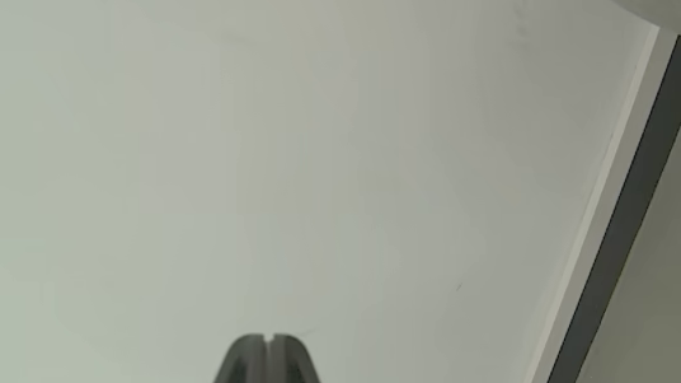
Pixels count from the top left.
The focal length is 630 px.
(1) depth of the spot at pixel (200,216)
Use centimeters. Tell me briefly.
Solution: Measured from the camera, the spot at pixel (200,216) is 66.4 cm away.
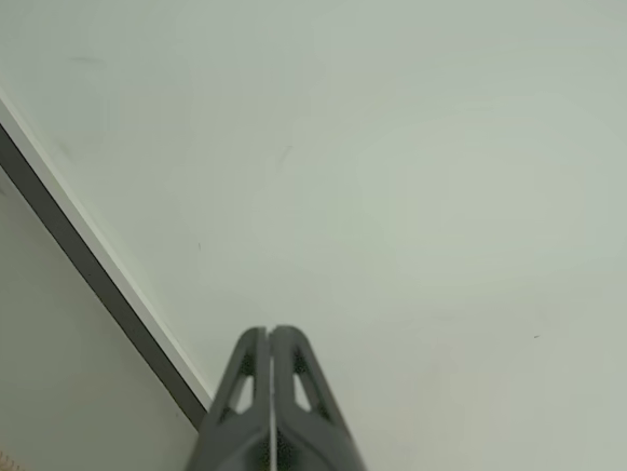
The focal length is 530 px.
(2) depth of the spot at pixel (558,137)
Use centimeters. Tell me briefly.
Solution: Measured from the camera, the spot at pixel (558,137) is 68.3 cm away.
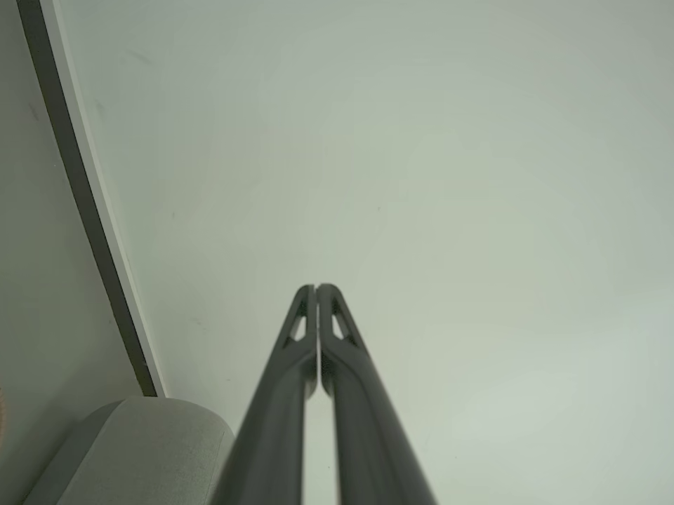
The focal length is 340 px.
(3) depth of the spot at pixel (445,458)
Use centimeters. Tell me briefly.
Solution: Measured from the camera, the spot at pixel (445,458) is 106.4 cm away.
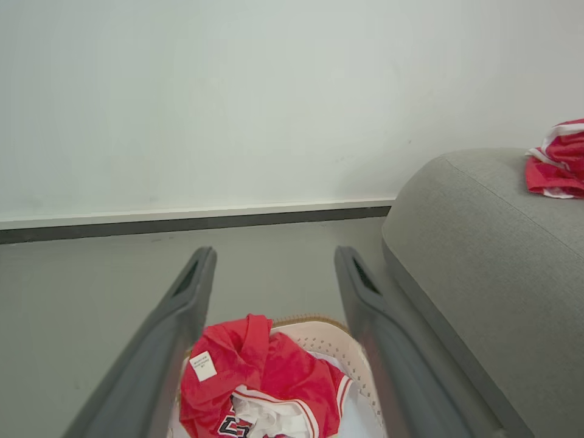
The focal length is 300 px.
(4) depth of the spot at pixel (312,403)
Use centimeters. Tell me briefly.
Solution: Measured from the camera, the spot at pixel (312,403) is 39.0 cm away.
